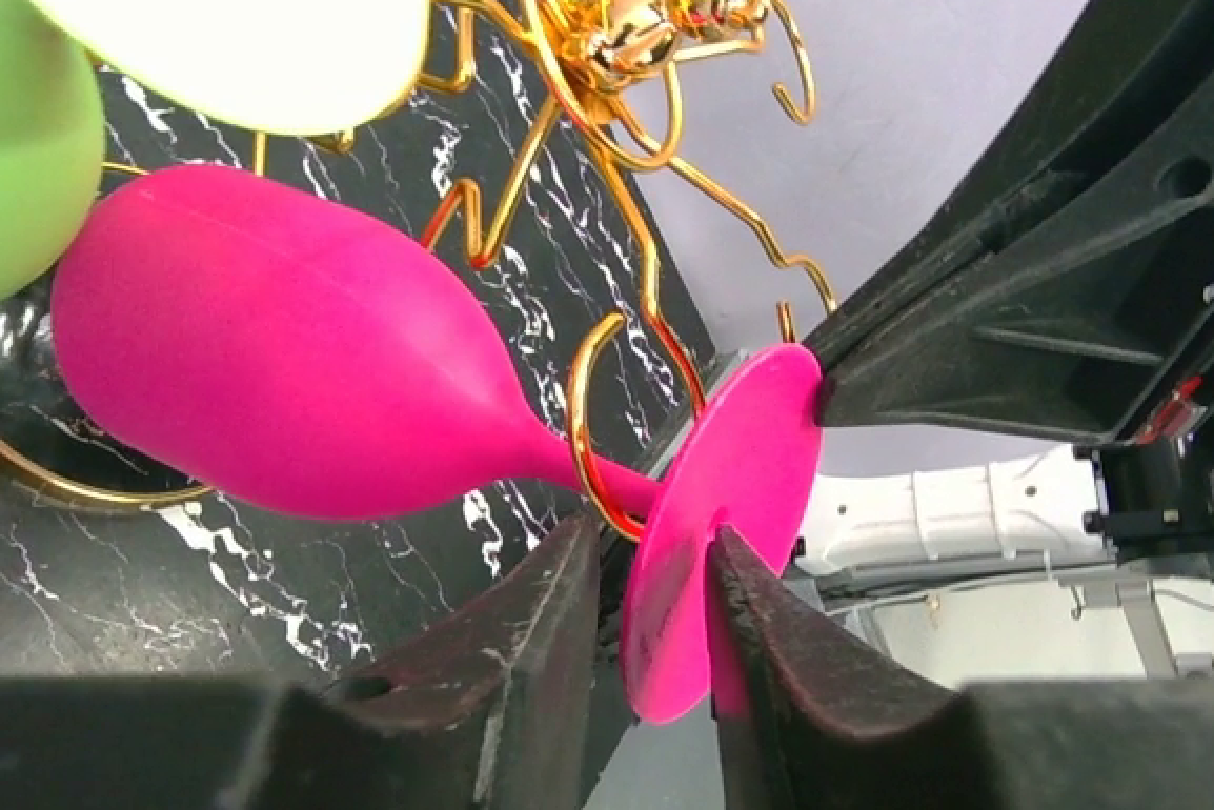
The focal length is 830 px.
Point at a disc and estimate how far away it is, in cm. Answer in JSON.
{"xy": [745, 463], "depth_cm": 14.6}
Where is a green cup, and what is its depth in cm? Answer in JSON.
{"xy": [34, 184], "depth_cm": 14.0}
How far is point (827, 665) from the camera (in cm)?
8.1
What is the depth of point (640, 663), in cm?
13.3
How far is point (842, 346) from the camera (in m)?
0.165
